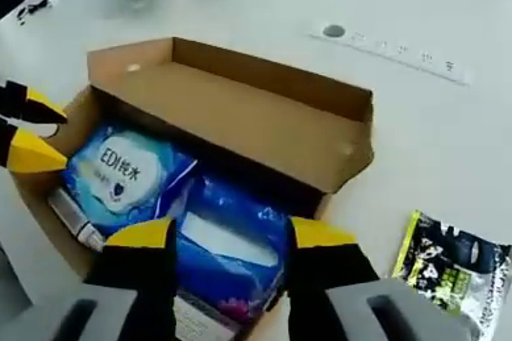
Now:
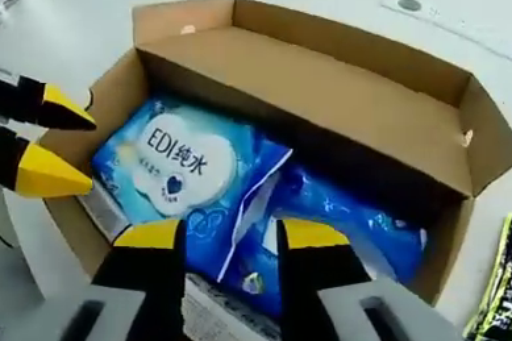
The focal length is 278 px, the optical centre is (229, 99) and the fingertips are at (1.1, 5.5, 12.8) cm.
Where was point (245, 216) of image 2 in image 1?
[168, 211]
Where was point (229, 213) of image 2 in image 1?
[155, 208]
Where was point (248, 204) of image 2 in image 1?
[170, 202]
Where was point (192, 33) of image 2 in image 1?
[137, 70]
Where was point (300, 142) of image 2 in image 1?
[204, 155]
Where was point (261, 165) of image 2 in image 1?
[174, 172]
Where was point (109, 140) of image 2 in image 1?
[73, 158]
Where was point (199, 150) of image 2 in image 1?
[135, 163]
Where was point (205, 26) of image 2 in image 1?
[148, 63]
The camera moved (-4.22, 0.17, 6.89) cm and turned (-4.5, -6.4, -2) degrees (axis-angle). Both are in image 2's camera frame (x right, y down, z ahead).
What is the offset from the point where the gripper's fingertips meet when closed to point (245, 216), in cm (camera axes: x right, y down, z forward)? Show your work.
Same point in image 1: (168, 211)
Lens distortion: too large to triangulate
Estimated depth: about 16.2 cm
Right of the camera: about 1.0 cm
Down from the camera: about 7.3 cm
From the fingertips = (right, down, depth) - fingertips = (1.0, 7.3, 16.2) - (1.1, 5.5, 12.8) = (-0.1, 1.8, 3.4) cm
Between the fingers? no
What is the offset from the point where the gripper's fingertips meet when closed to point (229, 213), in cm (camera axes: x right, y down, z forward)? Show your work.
Same point in image 1: (155, 208)
Lens distortion: too large to triangulate
Estimated depth: about 16.8 cm
Right of the camera: about 0.0 cm
Down from the camera: about 7.4 cm
From the fingertips = (right, down, depth) - fingertips = (0.0, 7.4, 16.8) - (1.1, 5.5, 12.8) = (-1.1, 1.9, 4.0) cm
Between the fingers? no
